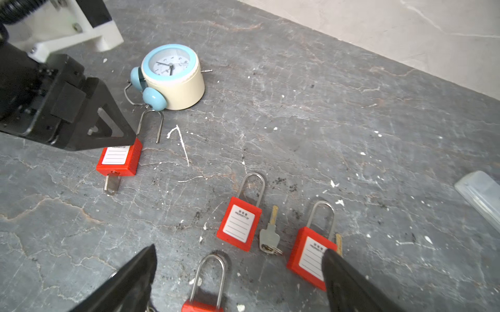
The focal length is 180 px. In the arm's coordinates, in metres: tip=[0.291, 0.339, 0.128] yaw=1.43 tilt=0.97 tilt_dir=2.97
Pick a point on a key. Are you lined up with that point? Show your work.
Key: at (111, 184)
Spot straight below the gripper: (231, 257)
Offset right in the image ≈ -0.145 m
Offset up in the image ≈ 0.071 m
Image right, in the arm's axes = (cos(yaw), sin(yaw)) = (cos(1.43), sin(1.43)) = (0.140, 0.990)
Image up, in the arm's axes = (-sin(yaw), cos(yaw)) = (-0.990, 0.140)
Move = offset right × image right + offset up × image up = -0.145 × (0.140, 0.990) + 0.071 × (-0.990, 0.140) = (-0.091, -0.134) m
Target = tip + move = (0.291, 0.339) + (-0.091, -0.134) = (0.200, 0.205) m
Length of the move = √((-0.091)² + (-0.134)²) = 0.162 m
Lined up (within 0.02 m)? 0.162 ≥ 0.02, so no
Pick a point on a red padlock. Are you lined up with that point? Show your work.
Red padlock: at (119, 159)
Spot straight below the gripper: (231, 257)
Offset right in the image ≈ -0.141 m
Offset up in the image ≈ 0.100 m
Image right, in the arm's axes = (cos(yaw), sin(yaw)) = (cos(1.43), sin(1.43)) = (0.140, 0.990)
Image up, in the arm's axes = (-sin(yaw), cos(yaw)) = (-0.990, 0.140)
Move = offset right × image right + offset up × image up = -0.141 × (0.140, 0.990) + 0.100 × (-0.990, 0.140) = (-0.119, -0.126) m
Target = tip + move = (0.291, 0.339) + (-0.119, -0.126) = (0.172, 0.213) m
Length of the move = √((-0.119)² + (-0.126)²) = 0.173 m
Lined up (within 0.02 m)? 0.173 ≥ 0.02, so no
